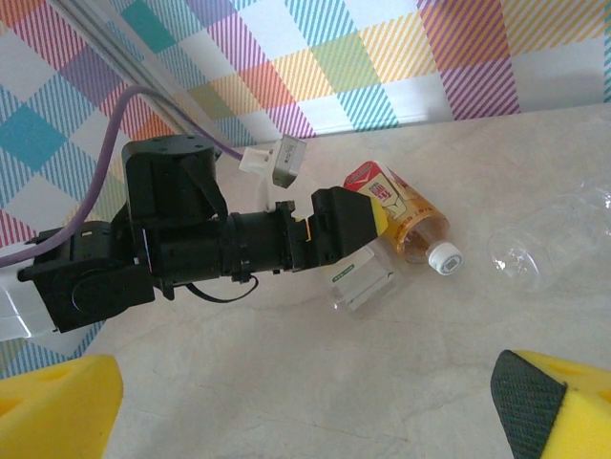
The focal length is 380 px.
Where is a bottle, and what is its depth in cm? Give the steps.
Position in the image: (418, 229)
Opposite edges: (386, 238), (425, 199)
Size in the image = sqrt((425 - 386)^2 + (238 - 199)^2) = 55 px
Actual size ≈ 6.0 cm
Distance from the camera = focal length * actual size / size in the image = 380 * 6.0 / 55 = 41.5 cm
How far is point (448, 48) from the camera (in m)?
0.47
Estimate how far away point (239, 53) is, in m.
0.64
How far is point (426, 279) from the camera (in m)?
0.42
